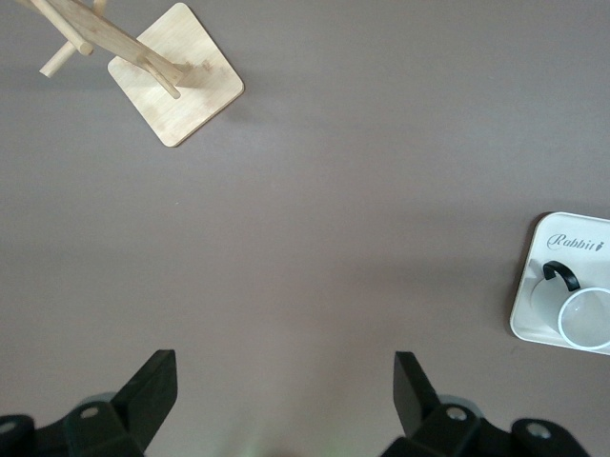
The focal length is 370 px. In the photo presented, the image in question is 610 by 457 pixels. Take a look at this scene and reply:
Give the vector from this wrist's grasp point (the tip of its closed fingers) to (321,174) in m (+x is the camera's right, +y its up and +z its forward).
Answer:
(0.032, 0.156, 0.432)

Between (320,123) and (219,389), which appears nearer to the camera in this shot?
(320,123)

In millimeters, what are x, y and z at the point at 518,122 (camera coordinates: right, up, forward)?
(325, 171, 568)

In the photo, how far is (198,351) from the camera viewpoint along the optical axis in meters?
0.661

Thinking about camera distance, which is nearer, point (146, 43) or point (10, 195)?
point (146, 43)

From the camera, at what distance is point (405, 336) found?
637 millimetres

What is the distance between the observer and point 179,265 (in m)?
0.635

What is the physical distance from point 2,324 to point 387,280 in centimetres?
69.9

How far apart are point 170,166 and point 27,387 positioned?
50.9 centimetres

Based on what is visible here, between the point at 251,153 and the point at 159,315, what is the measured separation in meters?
0.329

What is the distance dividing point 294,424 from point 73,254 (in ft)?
1.637

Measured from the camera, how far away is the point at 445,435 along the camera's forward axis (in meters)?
0.097

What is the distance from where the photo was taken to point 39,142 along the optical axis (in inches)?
24.00

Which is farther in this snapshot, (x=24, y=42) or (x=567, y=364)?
(x=567, y=364)

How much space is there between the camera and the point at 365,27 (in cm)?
55.6

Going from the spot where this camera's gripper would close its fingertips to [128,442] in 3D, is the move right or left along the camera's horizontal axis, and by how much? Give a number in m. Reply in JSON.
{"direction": "left", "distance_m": 0.033}

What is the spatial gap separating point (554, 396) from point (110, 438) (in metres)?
0.771

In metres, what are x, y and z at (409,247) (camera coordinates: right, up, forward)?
(0.167, -0.024, 0.610)

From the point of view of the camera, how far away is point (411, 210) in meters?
0.600

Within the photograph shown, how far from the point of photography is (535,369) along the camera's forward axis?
0.637m

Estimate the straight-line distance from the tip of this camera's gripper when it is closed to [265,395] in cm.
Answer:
56.1

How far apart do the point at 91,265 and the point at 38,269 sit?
10.0 centimetres

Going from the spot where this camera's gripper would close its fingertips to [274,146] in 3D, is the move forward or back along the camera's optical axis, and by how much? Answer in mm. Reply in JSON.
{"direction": "forward", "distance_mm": 428}

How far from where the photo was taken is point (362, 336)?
641mm

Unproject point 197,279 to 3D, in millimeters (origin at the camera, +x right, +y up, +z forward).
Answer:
(-190, -81, 638)
